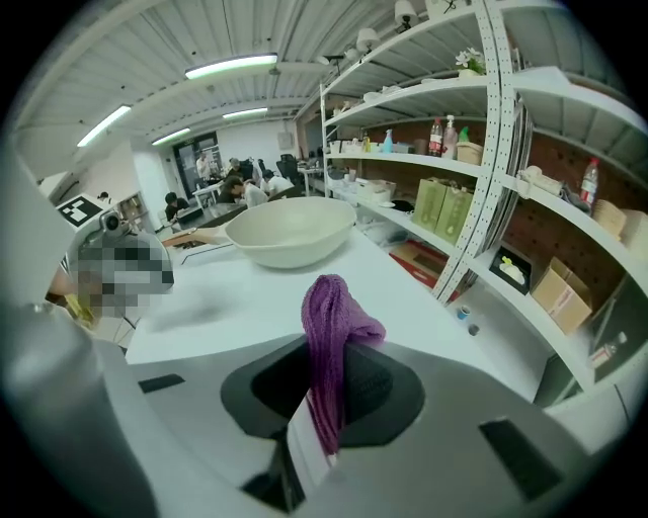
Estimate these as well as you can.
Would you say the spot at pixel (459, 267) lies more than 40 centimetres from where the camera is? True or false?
True.

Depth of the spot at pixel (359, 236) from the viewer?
Roughly 43.0 centimetres.

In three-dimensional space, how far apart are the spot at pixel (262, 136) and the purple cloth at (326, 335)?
Roughly 658.3 centimetres.

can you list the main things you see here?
there's a pale pan on a white table, a purple cloth, metal shelves with bottles, boxes and a plant, and some people in the background.

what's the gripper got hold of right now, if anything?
a purple cloth

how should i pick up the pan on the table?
grab it by the handle and keep it level as you lift it.

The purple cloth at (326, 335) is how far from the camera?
Roughly 9.0 centimetres.

